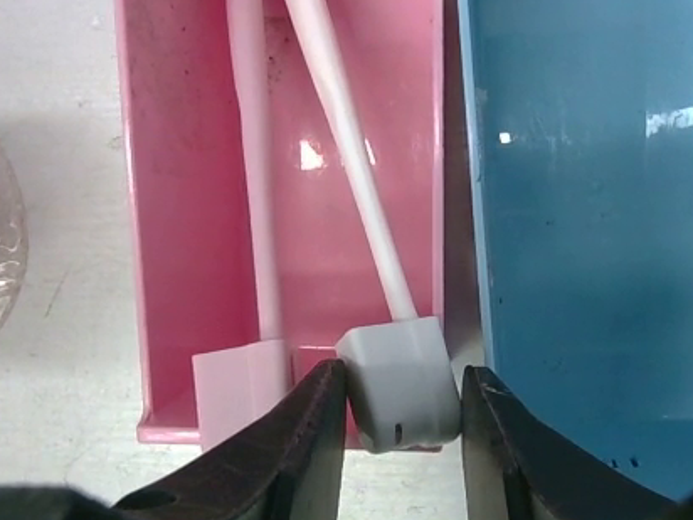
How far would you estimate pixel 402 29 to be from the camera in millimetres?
211

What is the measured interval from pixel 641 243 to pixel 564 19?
0.074m

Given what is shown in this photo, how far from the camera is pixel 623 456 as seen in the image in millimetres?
187

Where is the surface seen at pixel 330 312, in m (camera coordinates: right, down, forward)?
(-0.005, 0.018, 0.226)

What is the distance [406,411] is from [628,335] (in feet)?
0.337

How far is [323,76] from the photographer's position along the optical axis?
0.174 metres

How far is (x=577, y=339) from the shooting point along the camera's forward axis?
0.690 ft

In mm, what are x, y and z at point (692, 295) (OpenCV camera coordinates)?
(111, 11, 202)

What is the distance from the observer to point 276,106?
0.221m

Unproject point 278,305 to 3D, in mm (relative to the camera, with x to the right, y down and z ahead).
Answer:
(-22, 15, 219)

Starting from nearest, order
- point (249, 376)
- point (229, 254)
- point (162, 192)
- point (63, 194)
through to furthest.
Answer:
point (249, 376) < point (162, 192) < point (229, 254) < point (63, 194)

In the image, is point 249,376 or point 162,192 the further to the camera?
point 162,192

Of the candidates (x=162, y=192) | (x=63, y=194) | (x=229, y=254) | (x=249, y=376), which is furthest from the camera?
(x=63, y=194)

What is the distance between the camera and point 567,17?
20.2 cm

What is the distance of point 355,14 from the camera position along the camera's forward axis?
0.213 m

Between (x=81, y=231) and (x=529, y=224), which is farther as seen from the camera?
(x=81, y=231)

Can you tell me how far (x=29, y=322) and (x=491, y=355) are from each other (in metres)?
0.177

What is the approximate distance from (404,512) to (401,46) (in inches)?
6.26

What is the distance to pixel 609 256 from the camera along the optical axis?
206 millimetres

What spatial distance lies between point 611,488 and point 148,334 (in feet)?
0.395

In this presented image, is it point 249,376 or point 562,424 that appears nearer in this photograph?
point 249,376

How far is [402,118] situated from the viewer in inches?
8.42

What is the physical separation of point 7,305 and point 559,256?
0.638 ft
